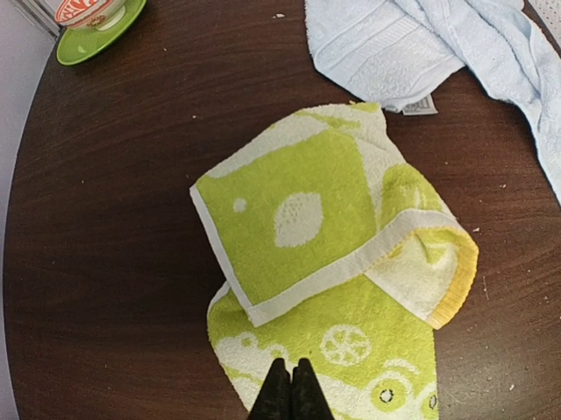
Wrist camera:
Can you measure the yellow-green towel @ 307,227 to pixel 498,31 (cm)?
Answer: 27.9 cm
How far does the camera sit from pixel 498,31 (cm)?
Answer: 20.2 cm
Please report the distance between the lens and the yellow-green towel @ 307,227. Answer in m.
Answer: 0.179 m
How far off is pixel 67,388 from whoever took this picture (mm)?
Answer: 197 mm
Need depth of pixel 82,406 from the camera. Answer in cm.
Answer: 19.1 cm
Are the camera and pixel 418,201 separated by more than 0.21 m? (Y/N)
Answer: N
